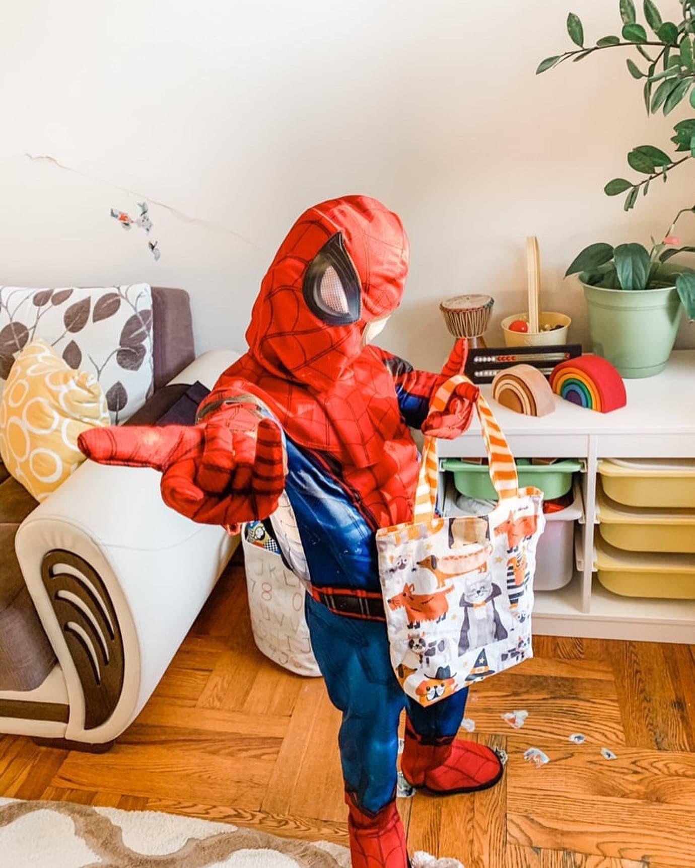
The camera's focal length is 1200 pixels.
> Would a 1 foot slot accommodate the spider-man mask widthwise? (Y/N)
Y
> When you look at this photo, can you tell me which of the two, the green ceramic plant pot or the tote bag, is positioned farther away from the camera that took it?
the green ceramic plant pot
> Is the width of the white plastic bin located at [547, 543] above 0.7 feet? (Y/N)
Y
